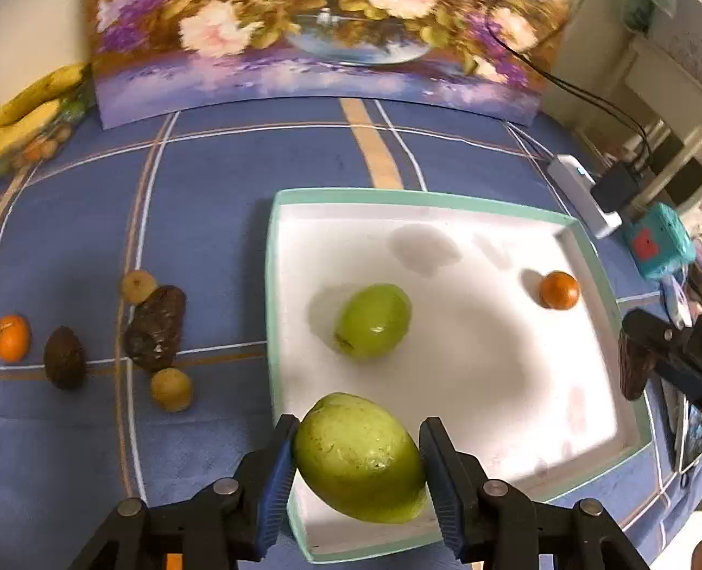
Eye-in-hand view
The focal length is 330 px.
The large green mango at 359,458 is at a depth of 0.087 meters.
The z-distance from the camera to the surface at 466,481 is 0.070 meters.
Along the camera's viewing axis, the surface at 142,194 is 0.240 meters out.
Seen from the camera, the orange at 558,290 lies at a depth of 0.231 meters.
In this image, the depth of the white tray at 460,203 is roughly 0.257 meters.
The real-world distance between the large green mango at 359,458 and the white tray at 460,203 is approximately 0.224 meters.
